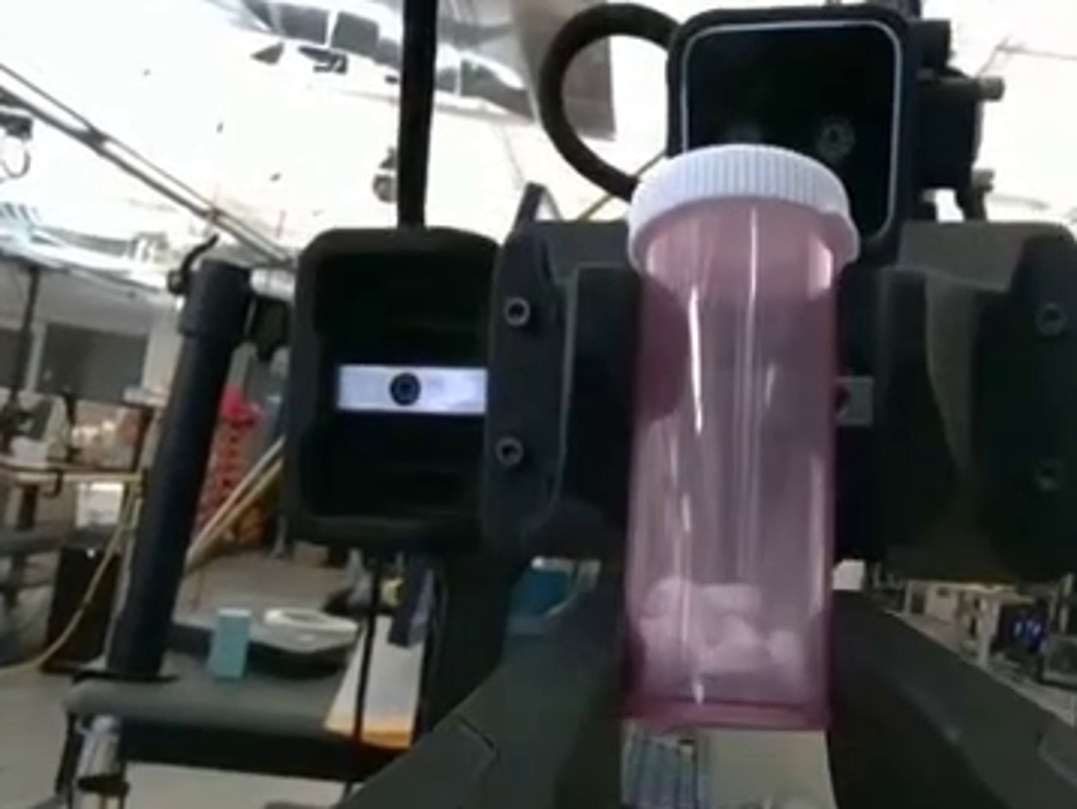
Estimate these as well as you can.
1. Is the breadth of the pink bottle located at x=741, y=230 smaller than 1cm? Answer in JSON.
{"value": false}
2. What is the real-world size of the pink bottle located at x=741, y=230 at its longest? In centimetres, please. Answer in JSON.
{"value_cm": 6.0}
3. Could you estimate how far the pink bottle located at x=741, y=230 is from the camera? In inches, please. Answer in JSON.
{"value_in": 4.1}
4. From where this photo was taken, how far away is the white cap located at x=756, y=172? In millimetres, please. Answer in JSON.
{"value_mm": 103}
